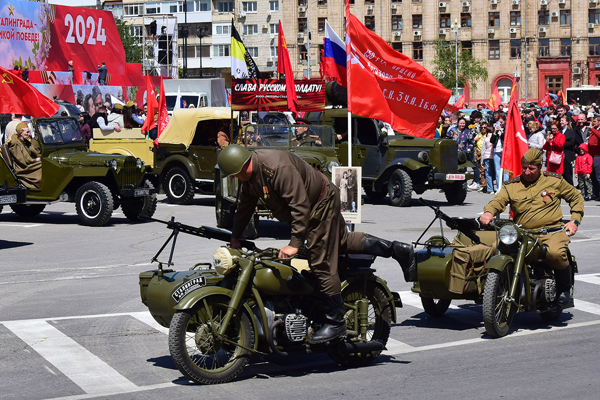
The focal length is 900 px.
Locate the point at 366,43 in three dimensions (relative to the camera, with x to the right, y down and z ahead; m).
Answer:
(1.01, -2.41, 13.78)

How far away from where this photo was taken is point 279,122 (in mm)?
20107

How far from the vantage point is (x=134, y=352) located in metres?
7.84

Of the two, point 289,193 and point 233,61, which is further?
point 233,61

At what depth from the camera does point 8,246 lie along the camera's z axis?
14914 millimetres

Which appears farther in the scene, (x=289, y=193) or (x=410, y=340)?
(x=410, y=340)

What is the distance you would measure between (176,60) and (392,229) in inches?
1533

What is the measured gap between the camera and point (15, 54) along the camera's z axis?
4285cm

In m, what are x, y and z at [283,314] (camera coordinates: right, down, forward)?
(-0.13, 0.88, 6.88)

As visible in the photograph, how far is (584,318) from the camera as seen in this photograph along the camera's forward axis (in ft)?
30.8

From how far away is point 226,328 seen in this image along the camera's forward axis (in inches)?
259

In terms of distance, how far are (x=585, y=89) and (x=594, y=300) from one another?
5556 centimetres

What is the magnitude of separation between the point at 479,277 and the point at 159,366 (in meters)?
3.10

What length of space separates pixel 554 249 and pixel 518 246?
42 cm

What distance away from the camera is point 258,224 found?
1652 cm

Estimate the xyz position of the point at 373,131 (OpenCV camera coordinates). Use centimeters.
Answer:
(179, -167, 2183)

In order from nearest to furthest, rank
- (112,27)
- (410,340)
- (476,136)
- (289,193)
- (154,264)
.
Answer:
(289,193) < (410,340) < (154,264) < (476,136) < (112,27)

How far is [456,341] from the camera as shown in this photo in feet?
27.1

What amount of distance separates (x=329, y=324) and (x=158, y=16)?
7127cm

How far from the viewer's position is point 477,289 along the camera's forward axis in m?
8.48

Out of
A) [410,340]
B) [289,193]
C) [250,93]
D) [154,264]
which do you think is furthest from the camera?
[250,93]

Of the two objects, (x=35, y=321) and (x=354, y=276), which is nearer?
(x=354, y=276)

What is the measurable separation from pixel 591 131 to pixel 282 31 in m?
9.22
